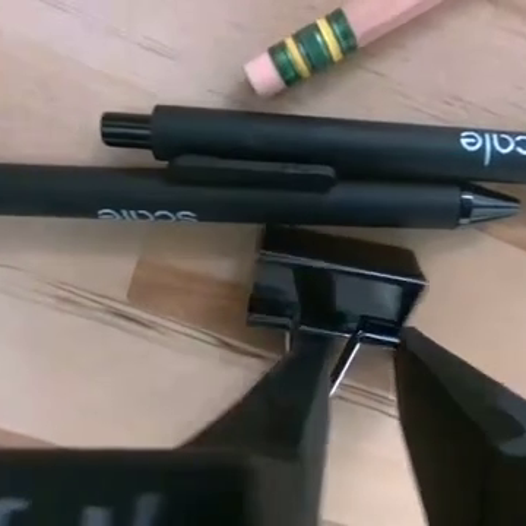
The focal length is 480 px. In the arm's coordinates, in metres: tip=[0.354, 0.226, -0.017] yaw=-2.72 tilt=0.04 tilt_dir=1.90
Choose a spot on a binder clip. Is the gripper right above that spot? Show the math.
Binder clip: pixel (338, 287)
Spot straight below the gripper: (367, 346)
Gap right in the image ≈ -0.008 m
Gap up in the image ≈ 0.019 m
Image right, in the arm's axes = (cos(yaw), sin(yaw)) = (cos(-2.72), sin(-2.72)) = (-0.912, -0.409)
Image up, in the arm's axes = (-sin(yaw), cos(yaw)) = (0.409, -0.912)
Move = gap right × image right + gap up × image up = -0.008 × (-0.912, -0.409) + 0.019 × (0.409, -0.912) = (0.015, -0.014) m
New position = tip + move = (0.354, 0.226) + (0.015, -0.014) = (0.369, 0.212) m
Length of the move = √(0.015² + (-0.014)²) = 0.021 m
Lined up (within 0.02 m)? 0.021 ≥ 0.02, so no
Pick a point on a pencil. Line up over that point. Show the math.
Pencil: pixel (320, 48)
Spot straight below the gripper: (367, 346)
Gap right in the image ≈ -0.011 m
Gap up in the image ≈ 0.063 m
Image right, in the arm's axes = (cos(yaw), sin(yaw)) = (cos(-2.72), sin(-2.72)) = (-0.912, -0.409)
Image up, in the arm's axes = (-sin(yaw), cos(yaw)) = (0.409, -0.912)
Move = gap right × image right + gap up × image up = -0.011 × (-0.912, -0.409) + 0.063 × (0.409, -0.912) = (0.036, -0.053) m
New position = tip + move = (0.354, 0.226) + (0.036, -0.053) = (0.390, 0.173) m
Length of the move = √(0.036² + (-0.053)²) = 0.064 m
Lined up already (within 0.02 m)? 0.064 ≥ 0.02, so no
